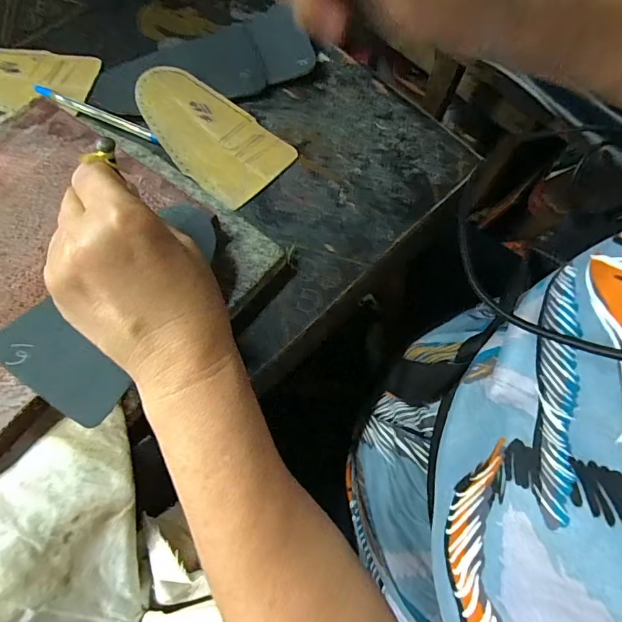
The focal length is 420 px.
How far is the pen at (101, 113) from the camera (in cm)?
36.2
